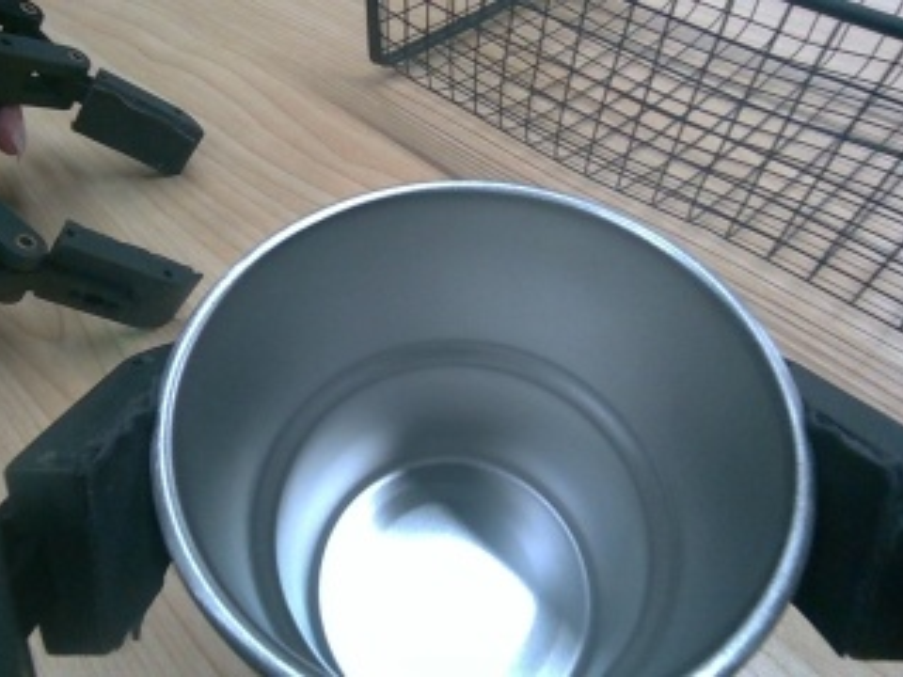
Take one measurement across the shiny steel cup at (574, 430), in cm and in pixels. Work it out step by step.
Actual size ≈ 7.5 cm
Edge pixels: (159, 430), (802, 430)
Size in the image = 802 - 159 = 643 px
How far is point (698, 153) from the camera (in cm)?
23.5
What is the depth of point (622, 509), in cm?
9.8
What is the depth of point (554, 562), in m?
0.11
